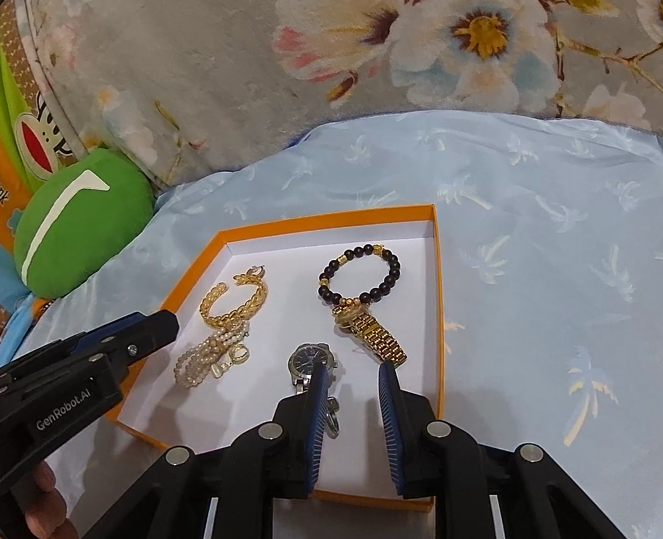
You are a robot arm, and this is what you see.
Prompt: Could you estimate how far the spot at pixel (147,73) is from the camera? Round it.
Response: Roughly 0.35 m from the viewpoint.

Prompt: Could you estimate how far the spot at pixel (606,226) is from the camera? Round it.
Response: Roughly 0.18 m from the viewpoint.

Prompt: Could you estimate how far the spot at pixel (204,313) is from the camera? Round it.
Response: Roughly 0.24 m from the viewpoint.

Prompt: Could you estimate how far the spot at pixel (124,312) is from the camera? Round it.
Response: Roughly 0.30 m from the viewpoint.

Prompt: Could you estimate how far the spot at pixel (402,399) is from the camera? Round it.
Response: Roughly 0.09 m from the viewpoint.

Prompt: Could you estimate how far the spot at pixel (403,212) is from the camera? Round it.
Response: Roughly 0.24 m from the viewpoint.

